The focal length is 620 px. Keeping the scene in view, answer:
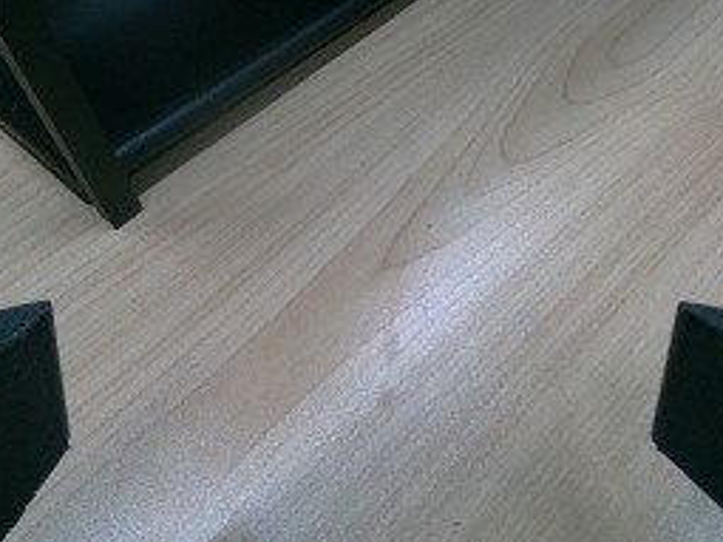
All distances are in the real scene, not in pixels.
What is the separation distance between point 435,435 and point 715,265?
102 millimetres

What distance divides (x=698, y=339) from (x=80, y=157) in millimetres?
190

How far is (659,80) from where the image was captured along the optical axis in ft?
0.84

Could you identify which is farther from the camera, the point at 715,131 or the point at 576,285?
the point at 715,131

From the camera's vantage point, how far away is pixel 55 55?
0.18 metres

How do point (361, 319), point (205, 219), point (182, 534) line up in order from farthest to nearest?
1. point (205, 219)
2. point (361, 319)
3. point (182, 534)

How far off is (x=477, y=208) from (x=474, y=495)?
0.10 metres

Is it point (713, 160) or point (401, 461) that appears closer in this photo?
point (401, 461)

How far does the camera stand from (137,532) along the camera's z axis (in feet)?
0.51

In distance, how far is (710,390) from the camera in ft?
0.30

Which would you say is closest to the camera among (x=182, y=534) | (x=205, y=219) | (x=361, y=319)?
(x=182, y=534)

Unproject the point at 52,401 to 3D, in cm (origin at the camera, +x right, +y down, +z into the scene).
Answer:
(-4.5, 1.9, 8.5)

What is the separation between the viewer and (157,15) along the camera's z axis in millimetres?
296

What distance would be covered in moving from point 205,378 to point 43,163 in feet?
0.41

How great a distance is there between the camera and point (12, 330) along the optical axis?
0.08m

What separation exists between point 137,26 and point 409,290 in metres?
0.20

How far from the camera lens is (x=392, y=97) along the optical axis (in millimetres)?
266

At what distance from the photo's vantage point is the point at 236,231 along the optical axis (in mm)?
224

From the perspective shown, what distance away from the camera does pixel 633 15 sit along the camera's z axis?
286mm

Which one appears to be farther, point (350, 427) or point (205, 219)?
point (205, 219)

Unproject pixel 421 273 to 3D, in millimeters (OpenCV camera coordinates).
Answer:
(19, 1, 204)

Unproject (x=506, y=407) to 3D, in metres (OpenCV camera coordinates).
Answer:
(0.039, 0.037, 0.172)

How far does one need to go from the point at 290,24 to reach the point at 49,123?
0.12 metres
